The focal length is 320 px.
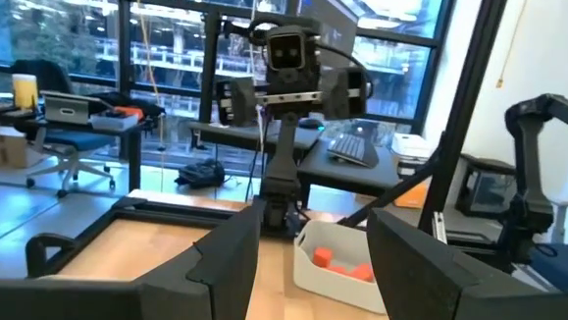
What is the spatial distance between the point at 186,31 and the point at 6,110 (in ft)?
6.169

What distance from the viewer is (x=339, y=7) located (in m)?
1.171

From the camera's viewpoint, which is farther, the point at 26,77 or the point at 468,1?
the point at 468,1

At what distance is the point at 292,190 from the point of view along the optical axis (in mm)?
715

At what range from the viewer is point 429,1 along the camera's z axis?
3.274m

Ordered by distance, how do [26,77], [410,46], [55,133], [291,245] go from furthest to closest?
[410,46] → [55,133] → [26,77] → [291,245]

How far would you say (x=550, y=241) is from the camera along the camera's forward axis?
5.463 ft

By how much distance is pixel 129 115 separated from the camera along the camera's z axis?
209.1 centimetres

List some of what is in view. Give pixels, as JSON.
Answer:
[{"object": "red blocks", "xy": [338, 270]}]

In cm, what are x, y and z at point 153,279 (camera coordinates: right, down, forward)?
(-2.5, 2.3, 6.0)

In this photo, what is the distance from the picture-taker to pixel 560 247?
5.216 feet

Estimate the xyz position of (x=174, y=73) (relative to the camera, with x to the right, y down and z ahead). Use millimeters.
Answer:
(-1170, -923, 3391)

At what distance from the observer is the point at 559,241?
1.660 m

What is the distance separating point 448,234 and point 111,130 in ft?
6.029

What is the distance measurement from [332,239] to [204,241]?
0.624 meters

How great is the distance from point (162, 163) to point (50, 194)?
1.016 meters

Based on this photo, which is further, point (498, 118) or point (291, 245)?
point (498, 118)

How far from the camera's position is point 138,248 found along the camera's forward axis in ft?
2.067
